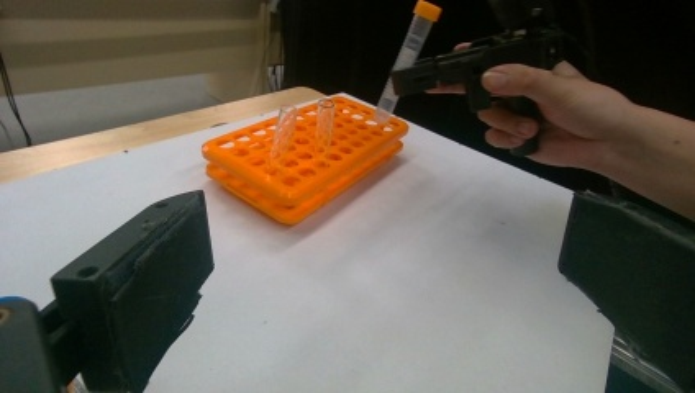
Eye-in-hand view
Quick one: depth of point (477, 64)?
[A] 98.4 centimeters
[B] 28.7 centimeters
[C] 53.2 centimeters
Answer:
B
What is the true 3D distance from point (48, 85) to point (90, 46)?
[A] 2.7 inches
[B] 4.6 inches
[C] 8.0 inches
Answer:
C
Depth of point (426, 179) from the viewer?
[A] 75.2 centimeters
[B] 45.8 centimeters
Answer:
B
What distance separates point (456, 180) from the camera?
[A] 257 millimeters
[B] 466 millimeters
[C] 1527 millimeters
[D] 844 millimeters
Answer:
B
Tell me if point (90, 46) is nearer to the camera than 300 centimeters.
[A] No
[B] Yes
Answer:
B
